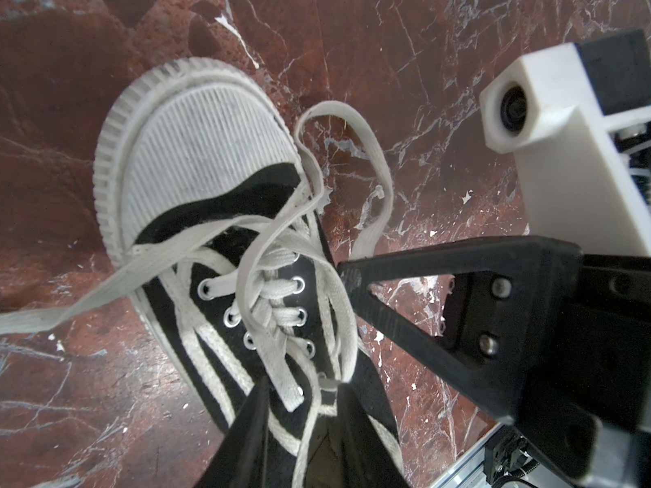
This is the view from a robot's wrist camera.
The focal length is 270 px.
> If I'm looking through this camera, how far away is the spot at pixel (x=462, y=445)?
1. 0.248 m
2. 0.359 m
2
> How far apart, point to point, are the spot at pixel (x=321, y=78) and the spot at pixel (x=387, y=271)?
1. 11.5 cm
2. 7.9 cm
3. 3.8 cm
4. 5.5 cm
1
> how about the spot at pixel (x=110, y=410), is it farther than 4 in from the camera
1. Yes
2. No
1
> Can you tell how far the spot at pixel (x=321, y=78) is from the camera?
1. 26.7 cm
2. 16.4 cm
2
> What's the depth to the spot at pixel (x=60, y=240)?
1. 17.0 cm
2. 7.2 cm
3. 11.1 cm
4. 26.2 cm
3
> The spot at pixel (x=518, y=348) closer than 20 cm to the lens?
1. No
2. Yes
2
